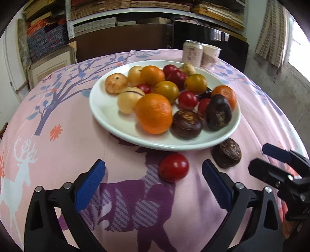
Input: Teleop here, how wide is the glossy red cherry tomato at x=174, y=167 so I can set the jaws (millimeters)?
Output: Approximately 31 mm.
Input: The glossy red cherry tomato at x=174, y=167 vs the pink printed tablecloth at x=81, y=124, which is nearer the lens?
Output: Should be the glossy red cherry tomato.
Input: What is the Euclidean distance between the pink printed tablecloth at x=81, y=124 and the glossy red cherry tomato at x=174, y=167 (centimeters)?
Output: The distance is about 16 cm.
